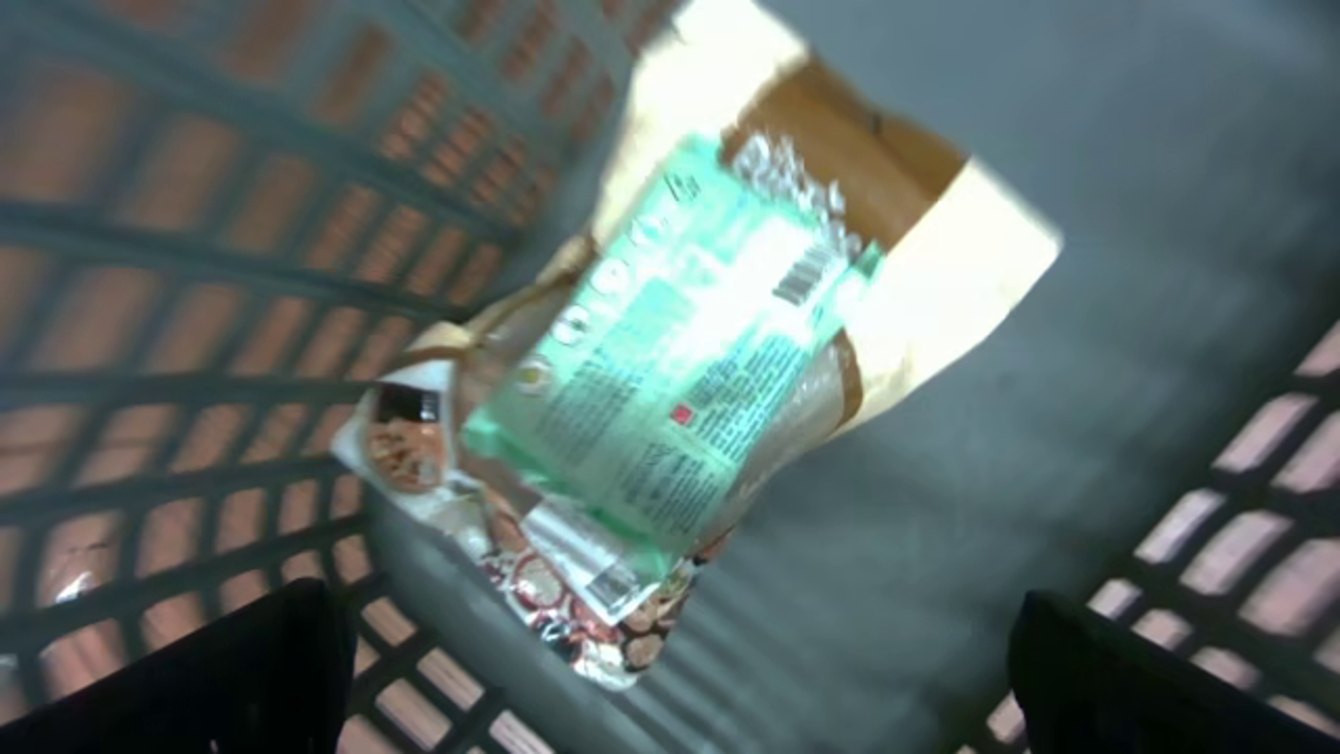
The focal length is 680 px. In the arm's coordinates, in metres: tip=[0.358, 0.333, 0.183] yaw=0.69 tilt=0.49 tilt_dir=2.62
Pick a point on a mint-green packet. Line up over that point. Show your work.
Mint-green packet: at (624, 417)
Spot straight below the gripper: (739, 489)
Error right in the image ≈ -0.033 m
Error up in the image ≈ 0.022 m
Image right, in the arm's axes = (cos(yaw), sin(yaw)) = (cos(0.69), sin(0.69)) = (0.771, 0.637)
Image up, in the arm's axes = (-sin(yaw), cos(yaw)) = (-0.637, 0.771)
Move = error right * image right + error up * image up = -0.033 * (0.771, 0.637) + 0.022 * (-0.637, 0.771) = (-0.039, -0.004) m
New position = tip + move = (0.358, 0.333) + (-0.039, -0.004) = (0.319, 0.329) m
Length of the move = sqrt((-0.039)^2 + (-0.004)^2) = 0.039 m
Lined up before moving (within 0.02 m)? 0.039 >= 0.02, so no
